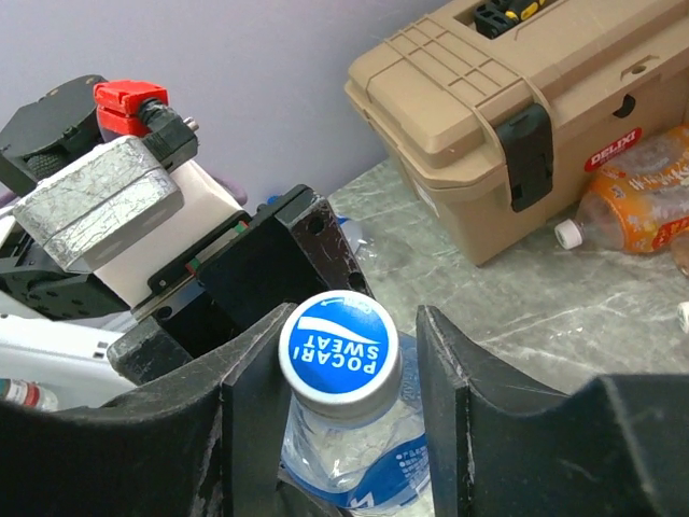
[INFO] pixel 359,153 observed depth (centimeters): 75
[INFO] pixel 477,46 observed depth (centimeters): 46
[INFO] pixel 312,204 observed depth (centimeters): 20
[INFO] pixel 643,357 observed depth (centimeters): 44
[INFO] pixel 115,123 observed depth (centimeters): 16
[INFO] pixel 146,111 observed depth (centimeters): 16
